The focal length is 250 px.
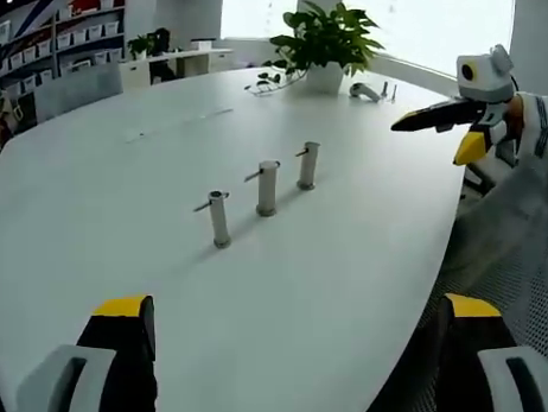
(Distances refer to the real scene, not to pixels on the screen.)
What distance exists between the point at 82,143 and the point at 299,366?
62.7cm

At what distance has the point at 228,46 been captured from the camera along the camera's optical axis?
3.519m

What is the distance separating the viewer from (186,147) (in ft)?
1.441

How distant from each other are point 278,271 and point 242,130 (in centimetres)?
36.4

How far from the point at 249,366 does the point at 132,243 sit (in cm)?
18.3

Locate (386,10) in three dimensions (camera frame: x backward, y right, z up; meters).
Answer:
(-1.707, 1.062, 1.899)

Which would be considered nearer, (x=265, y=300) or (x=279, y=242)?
(x=265, y=300)

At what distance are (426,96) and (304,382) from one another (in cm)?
151.1

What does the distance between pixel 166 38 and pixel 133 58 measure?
0.631 meters

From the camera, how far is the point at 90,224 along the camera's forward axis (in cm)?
26.5

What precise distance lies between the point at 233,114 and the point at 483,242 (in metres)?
0.591

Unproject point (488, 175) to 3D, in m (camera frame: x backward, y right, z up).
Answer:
(-1.093, 1.277, 0.163)

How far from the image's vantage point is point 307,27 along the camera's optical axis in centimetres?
72.7

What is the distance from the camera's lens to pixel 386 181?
37.8 centimetres

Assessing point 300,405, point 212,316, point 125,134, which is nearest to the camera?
point 300,405

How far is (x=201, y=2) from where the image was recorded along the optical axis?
137.97 inches

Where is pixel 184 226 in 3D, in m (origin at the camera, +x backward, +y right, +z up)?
(-0.280, -0.105, -0.024)

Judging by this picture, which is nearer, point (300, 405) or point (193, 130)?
point (300, 405)

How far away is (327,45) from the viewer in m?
0.695

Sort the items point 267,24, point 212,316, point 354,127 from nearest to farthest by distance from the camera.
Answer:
point 212,316, point 354,127, point 267,24

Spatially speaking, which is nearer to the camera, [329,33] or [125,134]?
[125,134]

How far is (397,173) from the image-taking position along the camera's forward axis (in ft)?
1.317

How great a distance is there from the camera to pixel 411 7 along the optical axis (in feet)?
5.013
